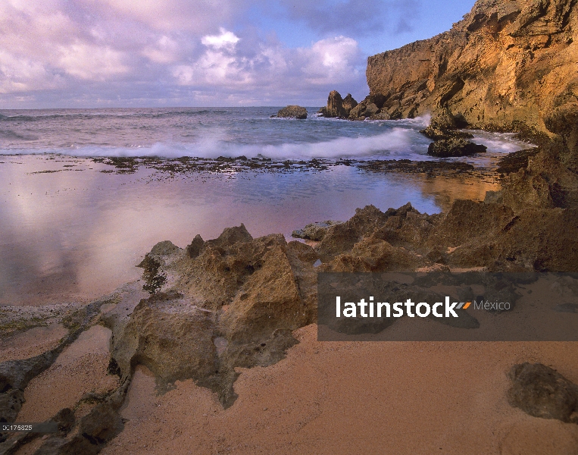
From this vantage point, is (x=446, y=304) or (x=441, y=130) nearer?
(x=446, y=304)

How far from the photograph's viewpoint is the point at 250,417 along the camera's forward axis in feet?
5.69

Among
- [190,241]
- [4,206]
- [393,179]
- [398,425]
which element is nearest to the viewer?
[398,425]

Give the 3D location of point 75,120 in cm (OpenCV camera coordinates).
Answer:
(-2249, -1120, 3900)

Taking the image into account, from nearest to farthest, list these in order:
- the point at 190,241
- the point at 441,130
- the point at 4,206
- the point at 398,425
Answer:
the point at 398,425, the point at 190,241, the point at 4,206, the point at 441,130

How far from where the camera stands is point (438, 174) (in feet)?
36.8

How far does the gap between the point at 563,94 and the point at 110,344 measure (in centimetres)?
885

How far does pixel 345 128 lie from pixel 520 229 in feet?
89.6

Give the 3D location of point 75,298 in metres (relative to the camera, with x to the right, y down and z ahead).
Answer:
(-2.05, 0.68, 3.56)

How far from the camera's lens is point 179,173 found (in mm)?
10969

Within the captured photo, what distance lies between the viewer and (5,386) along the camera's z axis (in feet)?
6.93

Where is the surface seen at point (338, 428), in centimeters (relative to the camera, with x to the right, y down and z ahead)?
(22, 87, 161)

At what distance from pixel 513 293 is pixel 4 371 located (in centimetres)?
319

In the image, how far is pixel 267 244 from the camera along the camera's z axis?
3.37 meters

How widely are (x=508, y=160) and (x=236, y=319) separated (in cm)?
1362

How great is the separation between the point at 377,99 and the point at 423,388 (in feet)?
150

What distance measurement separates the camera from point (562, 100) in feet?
22.4

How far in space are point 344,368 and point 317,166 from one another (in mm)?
11053

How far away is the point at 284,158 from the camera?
50.2 ft

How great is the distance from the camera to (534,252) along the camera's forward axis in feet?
9.42

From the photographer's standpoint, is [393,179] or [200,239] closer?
[200,239]

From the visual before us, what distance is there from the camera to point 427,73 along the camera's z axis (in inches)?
1586
